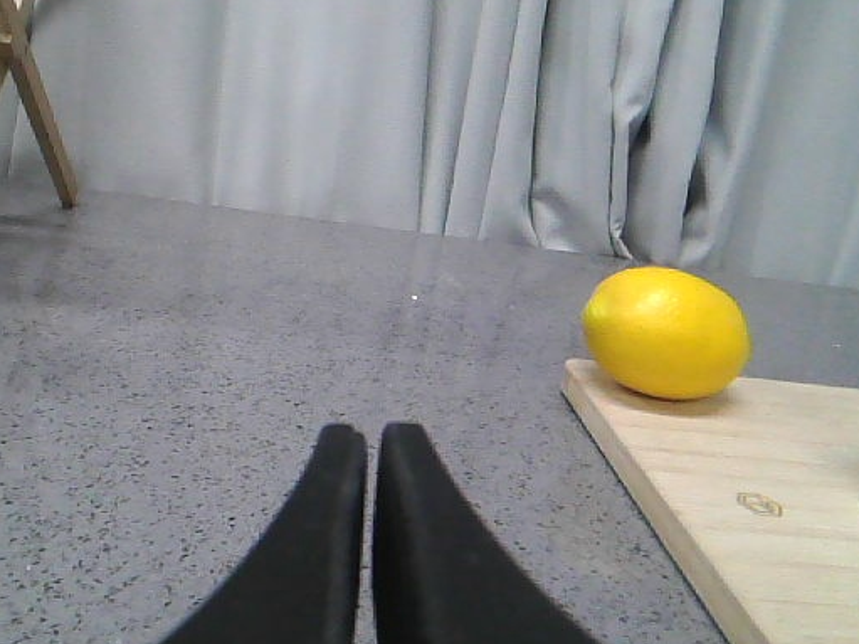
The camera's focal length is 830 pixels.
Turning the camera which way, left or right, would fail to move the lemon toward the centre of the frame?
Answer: left
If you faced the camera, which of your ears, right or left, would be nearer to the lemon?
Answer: left
